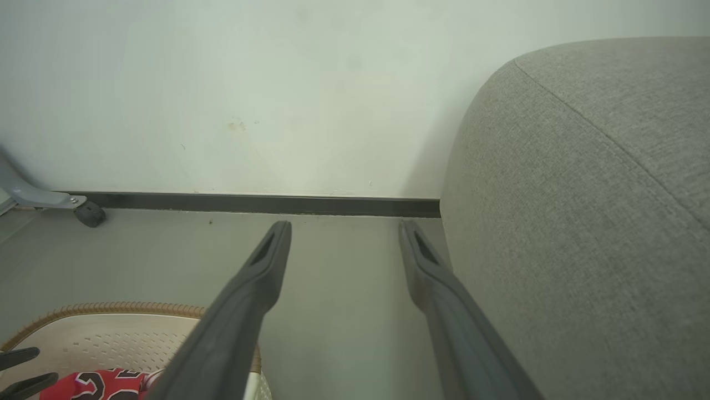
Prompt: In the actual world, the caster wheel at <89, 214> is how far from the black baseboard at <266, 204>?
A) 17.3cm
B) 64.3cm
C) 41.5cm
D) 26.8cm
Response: C

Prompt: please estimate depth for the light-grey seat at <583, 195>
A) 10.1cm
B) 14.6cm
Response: B

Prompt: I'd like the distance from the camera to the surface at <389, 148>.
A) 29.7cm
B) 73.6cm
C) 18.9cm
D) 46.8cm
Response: D

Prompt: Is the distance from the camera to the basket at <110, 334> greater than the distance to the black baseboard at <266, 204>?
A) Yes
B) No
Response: B

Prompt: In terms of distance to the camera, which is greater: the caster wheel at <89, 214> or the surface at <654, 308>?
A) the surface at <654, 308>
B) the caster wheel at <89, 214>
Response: B

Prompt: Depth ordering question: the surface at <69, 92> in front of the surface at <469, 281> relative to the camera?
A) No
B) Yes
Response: A

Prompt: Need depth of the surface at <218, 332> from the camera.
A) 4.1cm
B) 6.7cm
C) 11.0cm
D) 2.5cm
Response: B

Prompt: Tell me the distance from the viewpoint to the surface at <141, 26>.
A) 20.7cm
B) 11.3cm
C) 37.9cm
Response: C

